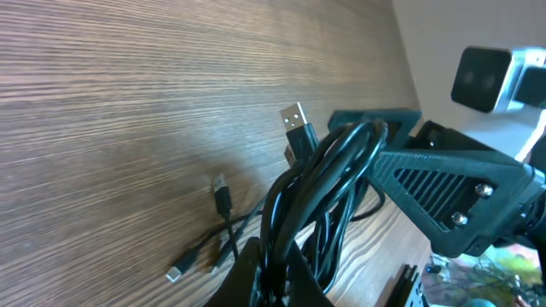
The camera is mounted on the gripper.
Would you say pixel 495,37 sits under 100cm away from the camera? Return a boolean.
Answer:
true
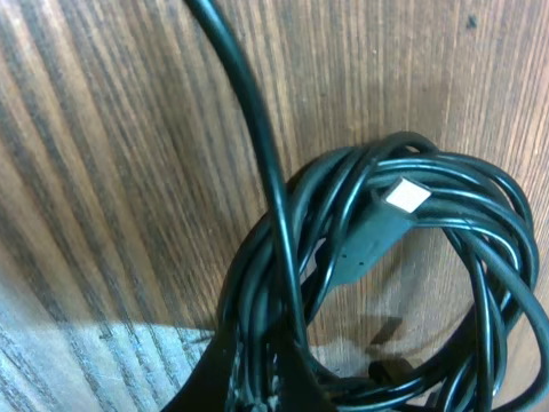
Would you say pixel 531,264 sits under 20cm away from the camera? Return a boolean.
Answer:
true
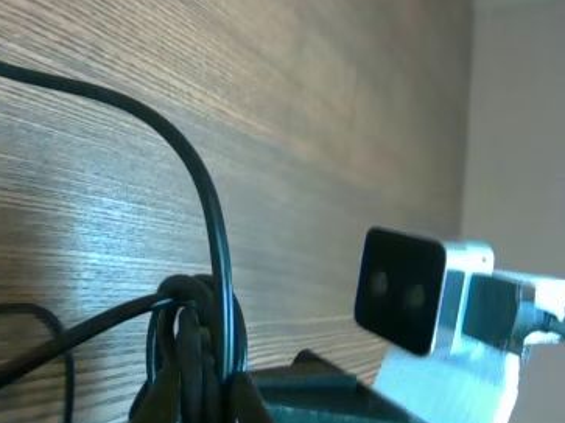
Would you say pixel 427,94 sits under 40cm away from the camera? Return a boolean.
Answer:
false
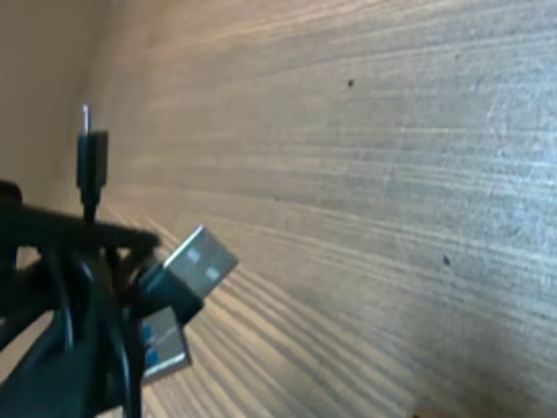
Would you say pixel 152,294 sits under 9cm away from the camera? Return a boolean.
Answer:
false
